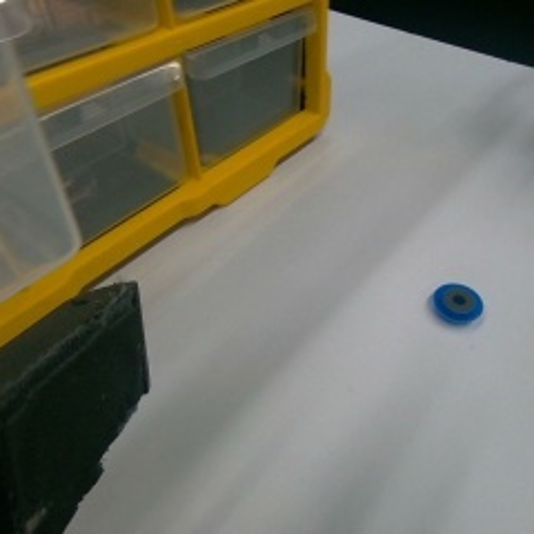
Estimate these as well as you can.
Which way, right or left, is the wrong direction to pan the camera to centre the blue disc? Left.
When adding a border on one side to centre the blue disc, which side gets the border, right or left? Right.
